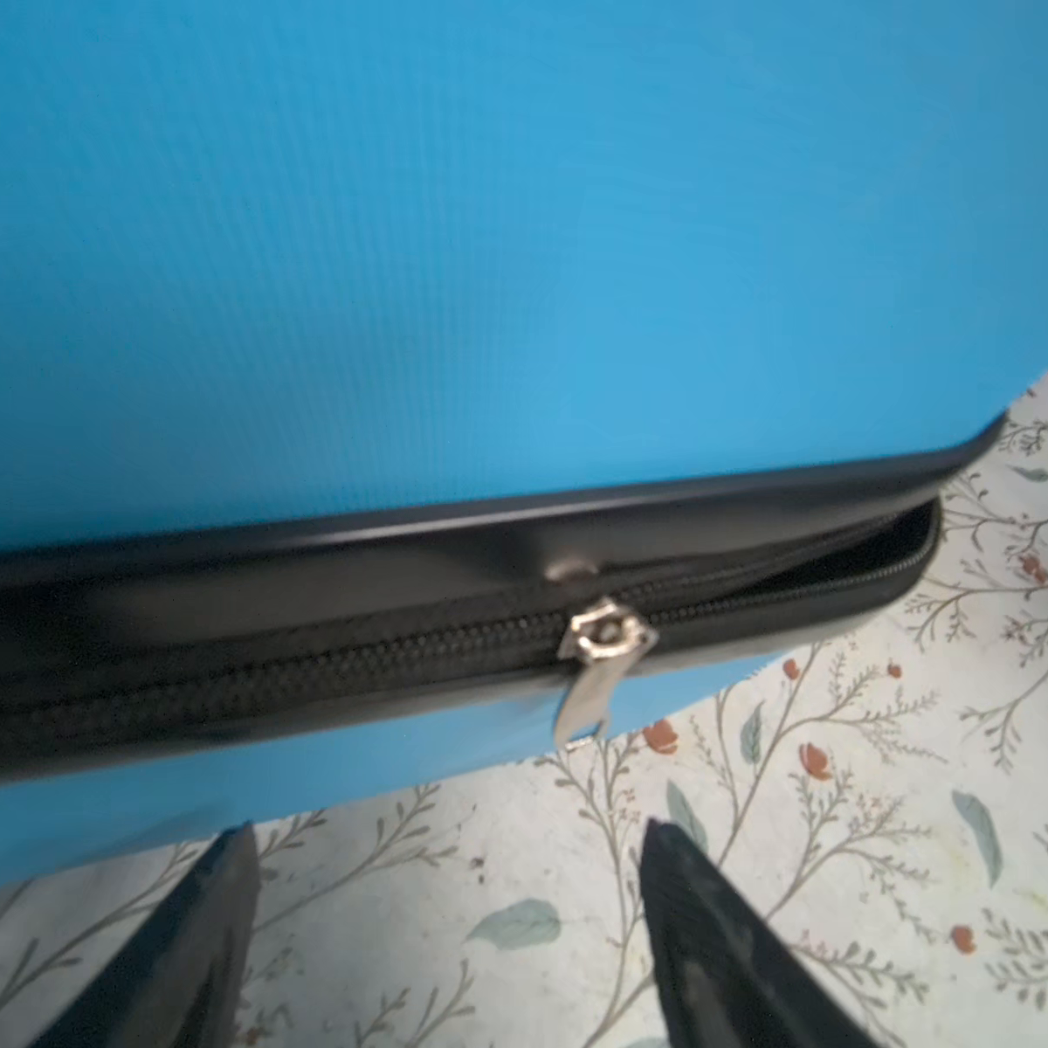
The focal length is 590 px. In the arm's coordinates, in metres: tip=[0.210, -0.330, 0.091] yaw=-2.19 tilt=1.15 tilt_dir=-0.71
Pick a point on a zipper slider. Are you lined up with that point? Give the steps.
Zipper slider: at (606, 638)
Spot straight below the gripper: (383, 926)
Offset right in the picture: about 0.016 m
Offset up in the picture: about 0.020 m
Picture right, in the arm's axes = (cos(yaw), sin(yaw)) = (cos(-2.19), sin(-2.19)) = (-0.580, -0.814)
Picture up, in the arm's axes = (-sin(yaw), cos(yaw)) = (0.814, -0.580)
Move = offset right * picture right + offset up * picture up = 0.016 * (-0.580, -0.814) + 0.020 * (0.814, -0.580) = (0.007, -0.025) m
Target = tip + move = (0.210, -0.330) + (0.007, -0.025) = (0.217, -0.355) m
Distance to move = sqrt(0.007^2 + (-0.025)^2) = 0.026 m
Lined up (within 0.02 m)? 0.026 >= 0.02, so no
